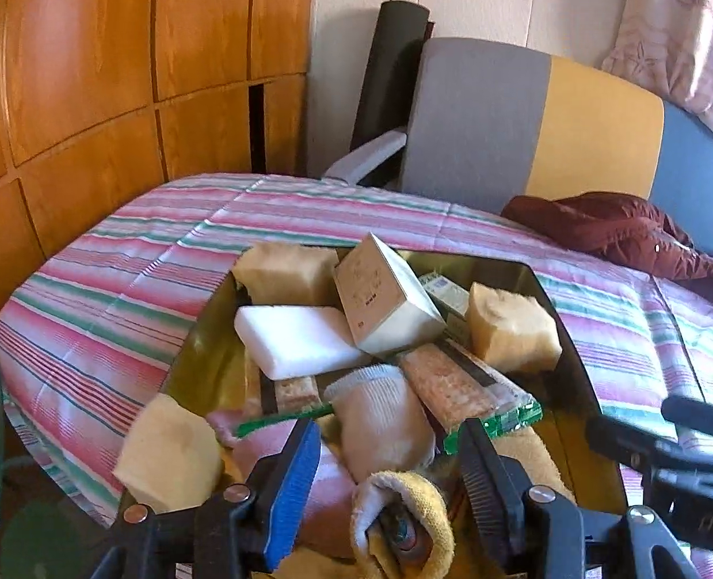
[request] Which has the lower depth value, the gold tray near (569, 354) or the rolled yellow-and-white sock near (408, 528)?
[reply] The rolled yellow-and-white sock
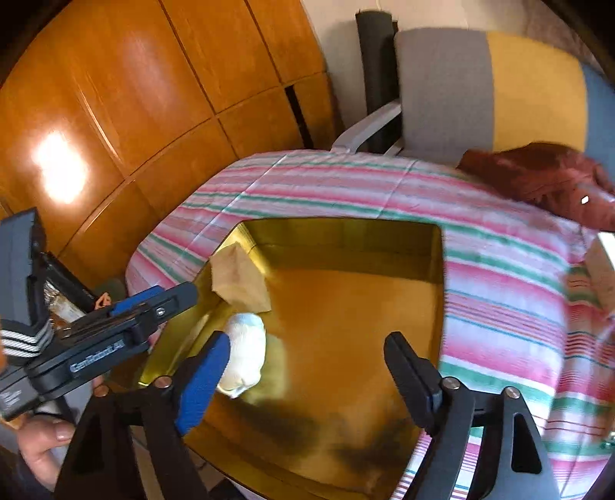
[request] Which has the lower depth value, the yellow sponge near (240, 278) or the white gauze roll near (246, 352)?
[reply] The white gauze roll
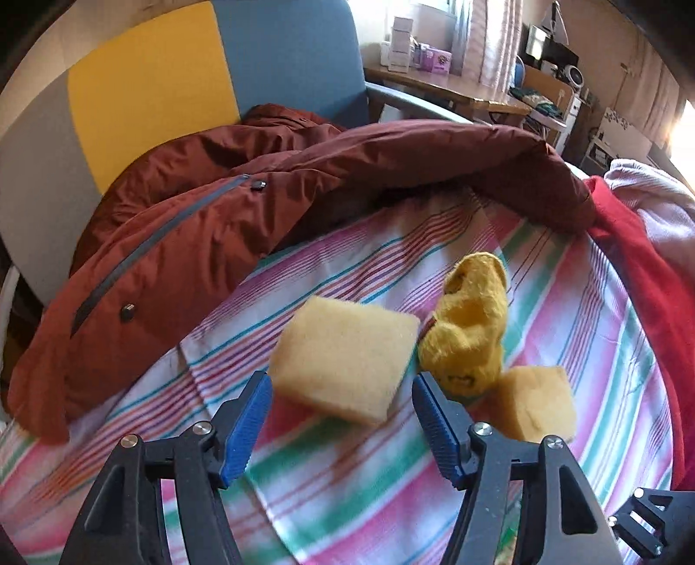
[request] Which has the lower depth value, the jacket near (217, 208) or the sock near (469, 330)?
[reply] The sock
